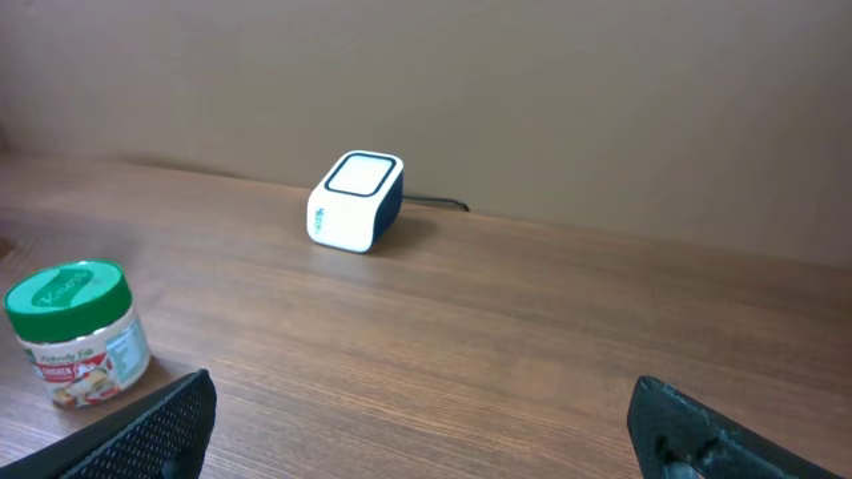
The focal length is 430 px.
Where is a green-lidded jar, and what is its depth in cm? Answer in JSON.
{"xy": [69, 305], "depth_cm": 27.0}
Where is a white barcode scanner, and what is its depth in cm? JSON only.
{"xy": [356, 197], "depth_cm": 50.3}
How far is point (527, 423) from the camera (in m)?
0.306
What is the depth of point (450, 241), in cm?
54.8
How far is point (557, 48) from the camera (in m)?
0.508
